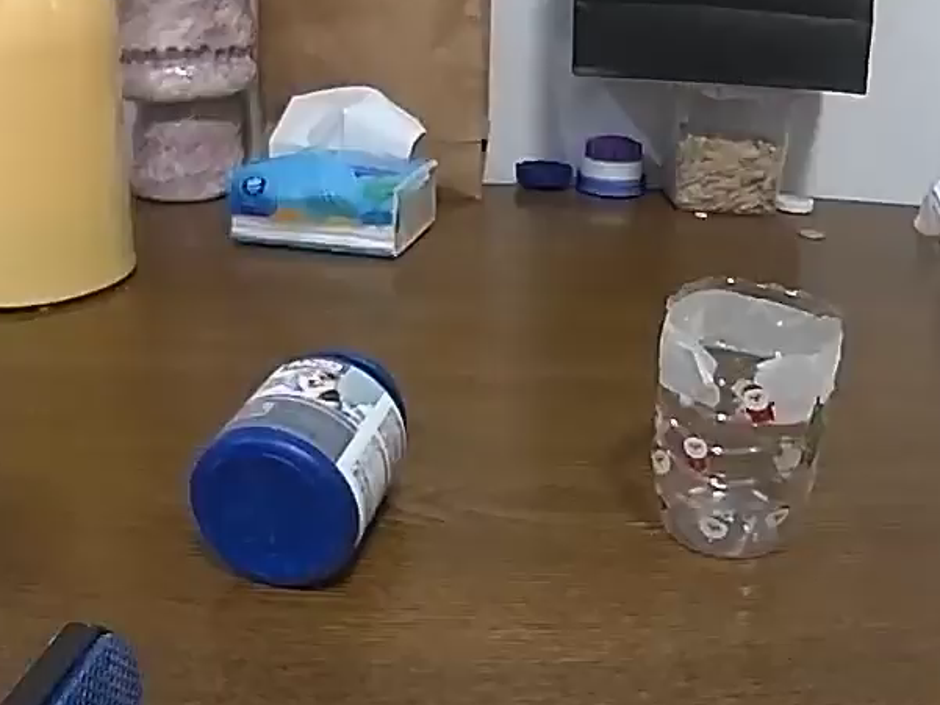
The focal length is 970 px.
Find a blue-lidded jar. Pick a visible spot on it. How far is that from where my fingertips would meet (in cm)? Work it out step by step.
Where the fingertips would meet: pixel (539, 603), depth: about 13.1 cm
Blue-lidded jar: pixel (285, 496), depth: about 31.2 cm
Ahead = object depth - fingertip depth = 31.2 - 13.1 = 18.1 cm
Right of the fingertips: about -8.5 cm
Down from the fingertips: about 1.3 cm
Distance = sqrt(ahead^2 + right^2 + down^2) = sqrt(18.1^2 + (-8.5)^2 + 1.3^2) = 20.0 cm
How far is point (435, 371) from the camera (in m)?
0.509
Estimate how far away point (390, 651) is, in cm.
30.5
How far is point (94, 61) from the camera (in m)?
0.544
